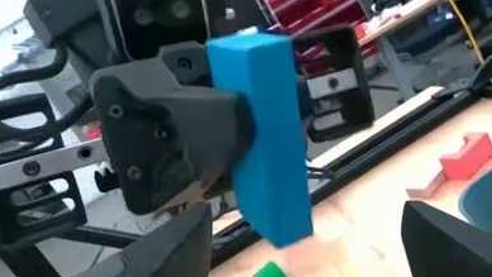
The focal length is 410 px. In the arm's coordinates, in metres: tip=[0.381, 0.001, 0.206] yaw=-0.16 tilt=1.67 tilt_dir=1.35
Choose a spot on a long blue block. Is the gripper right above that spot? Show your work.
Long blue block: pixel (252, 58)
Spot straight below the gripper: (305, 216)
Offset right in the image ~ 0.010 m (measured parallel to the ground, though from here the point appears left of the landing spot)
Offset up in the image ~ 0.004 m
Image right, in the arm's axes = (cos(yaw), sin(yaw)) = (cos(-0.16), sin(-0.16)) = (0.987, -0.159)
Image up, in the arm's axes = (-sin(yaw), cos(yaw)) = (0.159, 0.987)
Move = offset right * image right + offset up * image up = 0.010 * (0.987, -0.159) + 0.004 * (0.159, 0.987) = (0.011, 0.002) m
Goal = tip + move = (0.381, 0.001) + (0.011, 0.002) = (0.392, 0.003) m
Distance to move = sqrt(0.011**2 + 0.002**2) = 0.011 m
Lined up (within 0.02 m)? 0.011 < 0.02, so yes
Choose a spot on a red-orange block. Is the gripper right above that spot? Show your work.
Red-orange block: pixel (462, 163)
Spot straight below the gripper: (305, 216)
Offset right in the image ~ 0.138 m
Offset up in the image ~ 0.348 m
Image right, in the arm's axes = (cos(yaw), sin(yaw)) = (cos(-0.16), sin(-0.16)) = (0.987, -0.159)
Image up, in the arm's axes = (-sin(yaw), cos(yaw)) = (0.159, 0.987)
Move = offset right * image right + offset up * image up = 0.138 * (0.987, -0.159) + 0.348 * (0.159, 0.987) = (0.192, 0.322) m
Goal = tip + move = (0.381, 0.001) + (0.192, 0.322) = (0.573, 0.323) m
Distance to move = sqrt(0.192**2 + 0.322**2) = 0.375 m
Lined up (within 0.02 m)? 0.375 >= 0.02, so no
